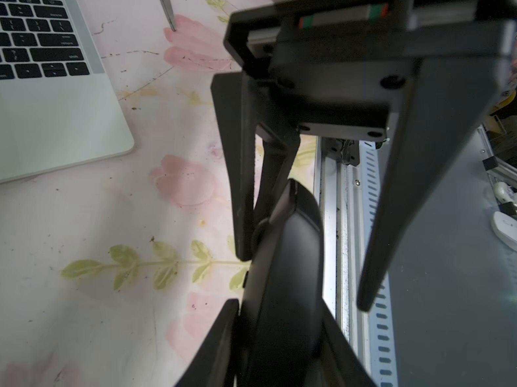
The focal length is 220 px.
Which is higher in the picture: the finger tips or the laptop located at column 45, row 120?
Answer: The laptop located at column 45, row 120
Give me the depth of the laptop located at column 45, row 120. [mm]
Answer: Roughly 208mm
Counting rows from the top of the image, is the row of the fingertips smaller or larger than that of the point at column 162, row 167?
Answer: Larger
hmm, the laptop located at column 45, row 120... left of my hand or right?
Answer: Left
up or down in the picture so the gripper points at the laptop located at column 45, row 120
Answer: Up
